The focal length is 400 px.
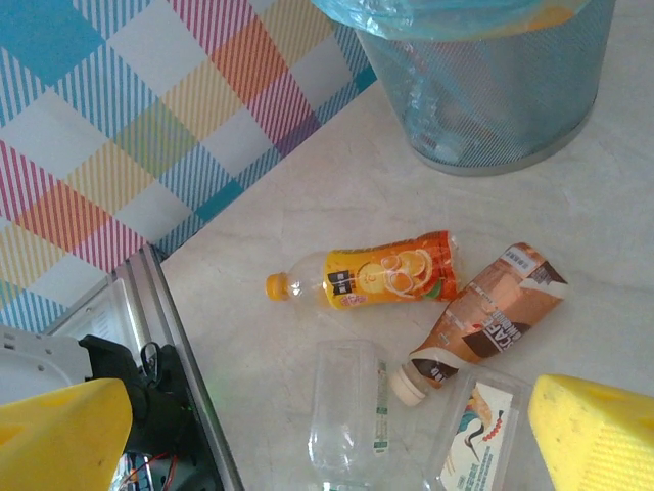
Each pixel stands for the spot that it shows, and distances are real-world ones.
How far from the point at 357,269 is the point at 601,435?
1.028 feet

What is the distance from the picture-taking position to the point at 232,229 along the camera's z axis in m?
0.59

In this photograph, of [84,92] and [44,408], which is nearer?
[44,408]

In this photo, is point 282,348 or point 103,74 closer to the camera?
point 282,348

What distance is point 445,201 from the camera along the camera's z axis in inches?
17.81

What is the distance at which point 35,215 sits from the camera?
0.55 m

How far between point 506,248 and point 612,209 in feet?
0.32

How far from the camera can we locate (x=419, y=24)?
272 millimetres

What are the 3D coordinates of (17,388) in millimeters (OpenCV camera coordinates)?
(-225, 104, 293)

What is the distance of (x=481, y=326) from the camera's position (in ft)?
1.03

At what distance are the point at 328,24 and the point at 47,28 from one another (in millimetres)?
363

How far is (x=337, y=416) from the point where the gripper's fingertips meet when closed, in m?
0.25

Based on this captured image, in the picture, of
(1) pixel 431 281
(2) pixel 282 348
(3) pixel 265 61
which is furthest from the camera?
(3) pixel 265 61

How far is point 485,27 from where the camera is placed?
266mm

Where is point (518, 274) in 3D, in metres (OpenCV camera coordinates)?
(0.153, 0.022, 0.312)

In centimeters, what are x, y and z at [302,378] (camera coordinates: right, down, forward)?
(-2.0, 13.7, 41.5)

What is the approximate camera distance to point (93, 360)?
1.163ft

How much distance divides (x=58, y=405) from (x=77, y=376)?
0.986ft

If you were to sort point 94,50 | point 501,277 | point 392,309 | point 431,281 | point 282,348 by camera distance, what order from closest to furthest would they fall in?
point 501,277, point 431,281, point 392,309, point 282,348, point 94,50

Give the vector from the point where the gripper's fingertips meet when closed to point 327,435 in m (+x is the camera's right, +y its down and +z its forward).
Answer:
(0.003, 0.116, 0.229)

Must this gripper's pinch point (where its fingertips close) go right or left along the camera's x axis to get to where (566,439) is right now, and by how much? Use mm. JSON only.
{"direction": "right", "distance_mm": 48}

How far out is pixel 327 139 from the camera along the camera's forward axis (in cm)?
59.8

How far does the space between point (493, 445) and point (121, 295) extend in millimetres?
558

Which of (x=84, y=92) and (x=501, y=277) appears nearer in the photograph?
(x=501, y=277)

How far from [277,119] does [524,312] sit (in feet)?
1.59

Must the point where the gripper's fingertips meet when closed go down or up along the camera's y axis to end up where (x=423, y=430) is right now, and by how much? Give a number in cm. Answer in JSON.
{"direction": "down", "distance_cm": 12.1}

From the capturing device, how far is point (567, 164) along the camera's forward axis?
41.0 centimetres
